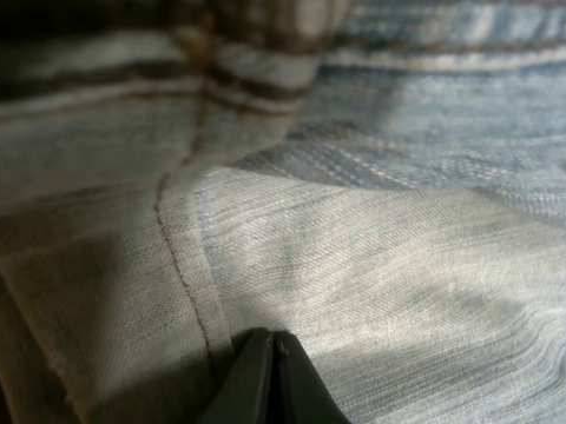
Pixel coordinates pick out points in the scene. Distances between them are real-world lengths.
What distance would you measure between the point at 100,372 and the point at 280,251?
0.156 ft

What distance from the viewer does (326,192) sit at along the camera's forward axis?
10.4 centimetres

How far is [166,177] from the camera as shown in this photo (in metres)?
0.085

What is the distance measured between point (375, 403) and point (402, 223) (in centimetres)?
5.6

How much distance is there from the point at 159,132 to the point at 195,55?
0.017 m

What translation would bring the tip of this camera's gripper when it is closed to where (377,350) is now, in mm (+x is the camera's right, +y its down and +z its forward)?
(31, 8, 21)

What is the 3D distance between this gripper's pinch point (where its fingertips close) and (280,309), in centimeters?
1.0

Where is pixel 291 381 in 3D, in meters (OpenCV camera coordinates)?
(0.002, 0.030, 0.067)

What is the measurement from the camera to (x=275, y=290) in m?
0.096

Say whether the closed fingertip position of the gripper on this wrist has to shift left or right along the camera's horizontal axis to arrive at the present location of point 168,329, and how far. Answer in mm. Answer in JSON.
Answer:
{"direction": "left", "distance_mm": 23}

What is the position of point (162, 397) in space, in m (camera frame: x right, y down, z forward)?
(-0.028, 0.042, 0.086)

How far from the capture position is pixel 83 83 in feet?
0.233

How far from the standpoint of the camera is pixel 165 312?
0.280ft

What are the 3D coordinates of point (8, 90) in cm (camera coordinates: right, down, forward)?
(-4.9, -2.2, 6.7)

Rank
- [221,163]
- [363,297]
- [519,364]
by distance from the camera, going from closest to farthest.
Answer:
[221,163]
[363,297]
[519,364]

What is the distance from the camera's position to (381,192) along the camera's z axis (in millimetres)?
113

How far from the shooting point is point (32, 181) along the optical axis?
7.2 centimetres

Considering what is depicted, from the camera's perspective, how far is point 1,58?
6.5 cm

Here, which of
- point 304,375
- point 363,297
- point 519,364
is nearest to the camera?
point 304,375

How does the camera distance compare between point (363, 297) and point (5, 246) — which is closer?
point (5, 246)

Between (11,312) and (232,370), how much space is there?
45 millimetres

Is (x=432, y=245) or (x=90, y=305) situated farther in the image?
(x=432, y=245)

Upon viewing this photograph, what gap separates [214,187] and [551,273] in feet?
0.436

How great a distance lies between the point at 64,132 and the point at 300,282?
62 millimetres

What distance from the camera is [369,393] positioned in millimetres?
116

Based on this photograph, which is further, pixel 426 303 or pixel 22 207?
pixel 426 303

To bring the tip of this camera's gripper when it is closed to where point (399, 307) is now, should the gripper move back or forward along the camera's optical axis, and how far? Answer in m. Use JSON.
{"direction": "forward", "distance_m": 0.022}
